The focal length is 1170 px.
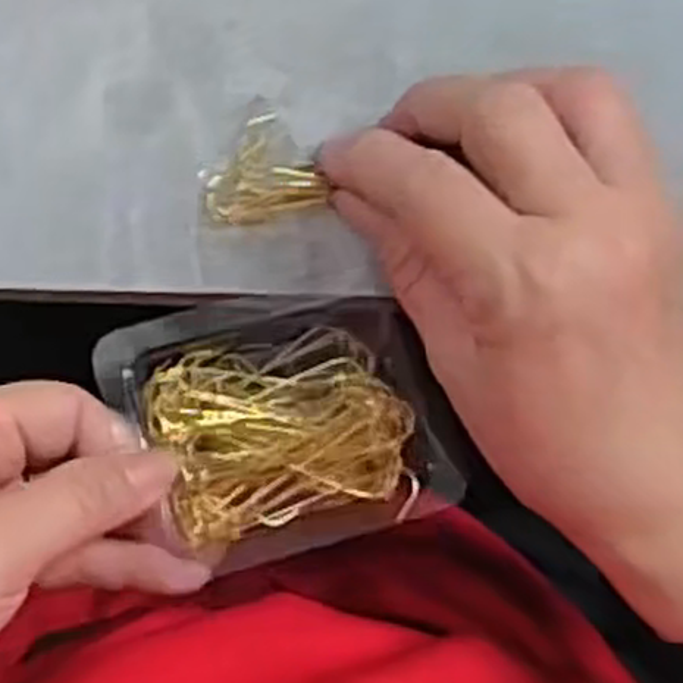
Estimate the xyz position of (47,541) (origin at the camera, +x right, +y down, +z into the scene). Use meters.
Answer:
(-0.074, 0.050, 0.288)

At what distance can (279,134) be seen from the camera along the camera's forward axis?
33.5 centimetres

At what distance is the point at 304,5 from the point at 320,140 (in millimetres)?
37

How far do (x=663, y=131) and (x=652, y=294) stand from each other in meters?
0.080

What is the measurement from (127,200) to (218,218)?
26 mm

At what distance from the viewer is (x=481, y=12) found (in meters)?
0.343

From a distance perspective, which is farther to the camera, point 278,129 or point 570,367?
point 278,129

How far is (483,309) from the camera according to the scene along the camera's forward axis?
0.954 ft

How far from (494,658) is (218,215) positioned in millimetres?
163

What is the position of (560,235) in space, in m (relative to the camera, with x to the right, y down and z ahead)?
(0.052, -0.025, 0.286)

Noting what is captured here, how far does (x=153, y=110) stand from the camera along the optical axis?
33.0 cm

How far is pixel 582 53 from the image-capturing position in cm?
34.9

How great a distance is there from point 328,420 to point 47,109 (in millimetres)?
116

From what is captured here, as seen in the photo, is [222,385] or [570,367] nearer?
[570,367]

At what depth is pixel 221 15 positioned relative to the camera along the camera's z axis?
13.02 inches

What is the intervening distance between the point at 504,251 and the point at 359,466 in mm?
78

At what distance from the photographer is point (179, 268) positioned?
0.332 meters

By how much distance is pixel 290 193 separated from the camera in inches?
13.11

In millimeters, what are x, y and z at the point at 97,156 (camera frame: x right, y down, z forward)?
(-68, -51, 328)

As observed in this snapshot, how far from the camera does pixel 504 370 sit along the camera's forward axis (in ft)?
0.969

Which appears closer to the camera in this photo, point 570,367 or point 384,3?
point 570,367
